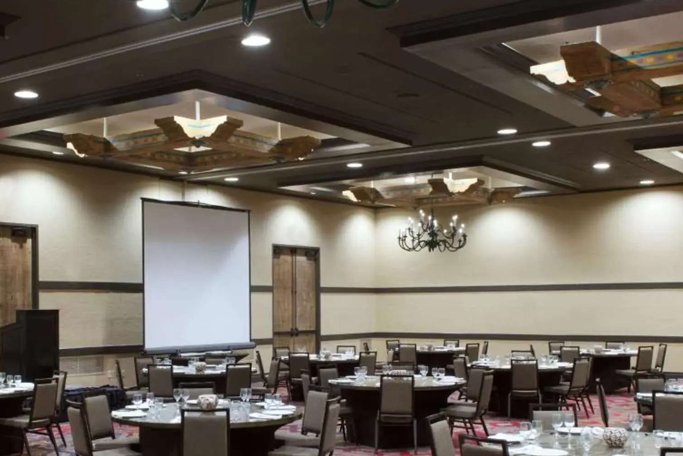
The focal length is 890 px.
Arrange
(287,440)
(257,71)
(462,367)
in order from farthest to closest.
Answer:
(462,367)
(257,71)
(287,440)

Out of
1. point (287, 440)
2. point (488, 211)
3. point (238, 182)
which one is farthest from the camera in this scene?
point (488, 211)

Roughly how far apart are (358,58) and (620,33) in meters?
2.31

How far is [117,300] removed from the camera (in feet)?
44.6

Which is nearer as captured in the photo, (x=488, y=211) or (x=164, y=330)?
(x=164, y=330)

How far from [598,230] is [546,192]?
1.20 metres

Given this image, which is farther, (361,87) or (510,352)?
(510,352)

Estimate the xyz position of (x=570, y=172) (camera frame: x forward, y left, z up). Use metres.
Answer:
(15.24, -3.73, 0.87)

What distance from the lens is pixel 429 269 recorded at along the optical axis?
759 inches

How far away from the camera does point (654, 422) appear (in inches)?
266

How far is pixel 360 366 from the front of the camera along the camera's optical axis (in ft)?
43.6

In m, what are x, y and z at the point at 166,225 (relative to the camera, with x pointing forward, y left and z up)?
(13.86, 2.75, 0.03)

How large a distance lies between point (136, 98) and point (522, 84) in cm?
375

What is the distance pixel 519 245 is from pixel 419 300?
2.41 m

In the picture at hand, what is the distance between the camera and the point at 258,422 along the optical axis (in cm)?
640

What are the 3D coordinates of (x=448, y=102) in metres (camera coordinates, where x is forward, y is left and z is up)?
(9.82, -1.12, 1.32)

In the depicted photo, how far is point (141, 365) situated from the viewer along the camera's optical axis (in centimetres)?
1176

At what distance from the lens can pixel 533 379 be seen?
11.2m

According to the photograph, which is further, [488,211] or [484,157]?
[488,211]

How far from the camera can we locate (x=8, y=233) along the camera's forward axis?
12233 mm

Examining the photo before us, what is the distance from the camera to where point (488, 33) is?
7.02m

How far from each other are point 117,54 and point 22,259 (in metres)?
5.86

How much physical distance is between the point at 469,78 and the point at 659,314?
10.1 m
